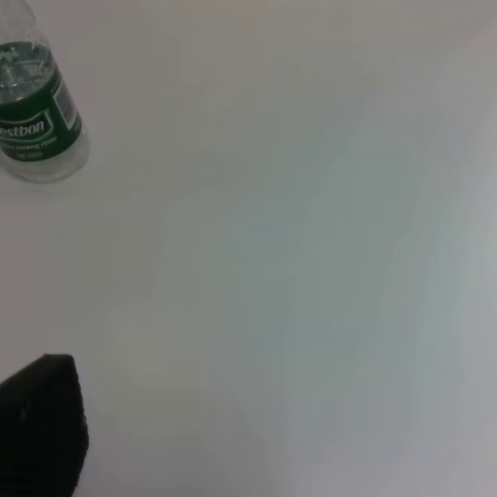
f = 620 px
Q: The bottle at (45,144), left or right of the fingertips, and how much (m)? Use signs: + is left.
A: 0.167
Q: Camera-to-bottle range (m)?
A: 0.363
